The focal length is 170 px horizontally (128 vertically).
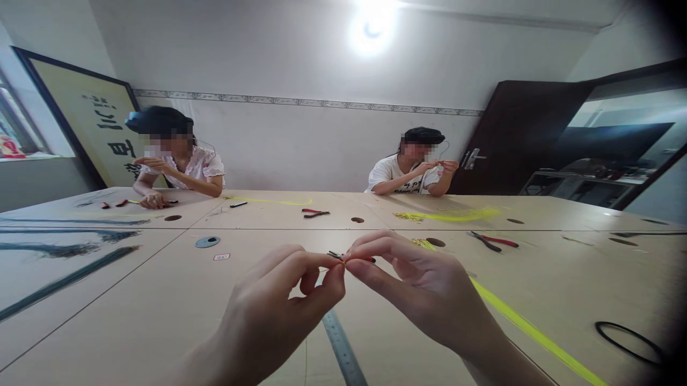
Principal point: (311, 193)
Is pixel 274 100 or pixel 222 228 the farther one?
pixel 274 100

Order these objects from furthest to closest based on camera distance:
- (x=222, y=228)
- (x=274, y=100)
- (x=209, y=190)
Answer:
1. (x=274, y=100)
2. (x=209, y=190)
3. (x=222, y=228)

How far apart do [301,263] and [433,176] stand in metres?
1.340

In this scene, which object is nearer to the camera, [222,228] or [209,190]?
[222,228]

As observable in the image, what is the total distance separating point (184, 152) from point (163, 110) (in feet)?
0.759

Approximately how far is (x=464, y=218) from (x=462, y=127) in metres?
1.932

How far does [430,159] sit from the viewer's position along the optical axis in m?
1.043

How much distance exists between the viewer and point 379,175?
1121 millimetres

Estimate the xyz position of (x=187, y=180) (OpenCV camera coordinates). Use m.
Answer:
(-0.574, -0.080, 0.785)

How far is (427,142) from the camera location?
3.268ft

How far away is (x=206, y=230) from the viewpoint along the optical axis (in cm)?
58.6

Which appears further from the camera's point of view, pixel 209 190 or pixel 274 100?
pixel 274 100

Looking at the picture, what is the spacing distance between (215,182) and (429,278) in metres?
0.998

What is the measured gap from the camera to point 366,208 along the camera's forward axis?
0.827 m

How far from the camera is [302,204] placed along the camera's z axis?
2.746ft

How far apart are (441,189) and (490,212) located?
0.849 ft

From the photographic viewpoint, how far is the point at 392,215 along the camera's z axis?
0.762 metres

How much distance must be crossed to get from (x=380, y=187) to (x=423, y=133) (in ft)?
1.543

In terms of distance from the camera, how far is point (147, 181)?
953mm

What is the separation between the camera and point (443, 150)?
3.388 ft

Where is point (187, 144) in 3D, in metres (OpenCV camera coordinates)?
(-0.591, -0.312, 0.808)

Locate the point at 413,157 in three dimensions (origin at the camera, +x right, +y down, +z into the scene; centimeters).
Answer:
(61.9, -29.6, 102.7)

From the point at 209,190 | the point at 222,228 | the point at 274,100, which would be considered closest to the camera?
the point at 222,228
